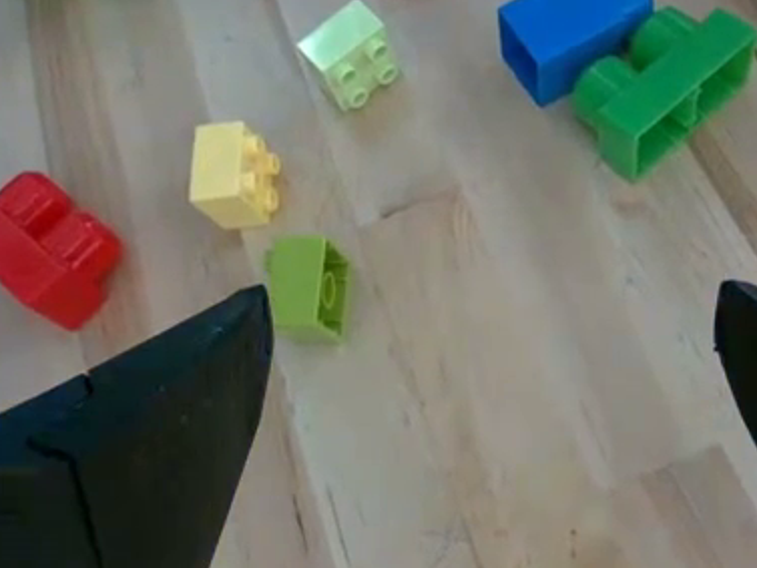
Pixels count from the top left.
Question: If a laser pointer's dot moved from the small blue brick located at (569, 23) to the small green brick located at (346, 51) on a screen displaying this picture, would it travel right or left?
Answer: Left.

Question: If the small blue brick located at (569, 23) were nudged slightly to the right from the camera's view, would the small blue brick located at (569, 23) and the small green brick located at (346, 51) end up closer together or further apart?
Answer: Further apart.

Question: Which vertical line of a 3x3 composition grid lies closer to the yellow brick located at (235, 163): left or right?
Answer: Left.

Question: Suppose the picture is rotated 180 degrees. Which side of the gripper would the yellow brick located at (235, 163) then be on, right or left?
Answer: Right.

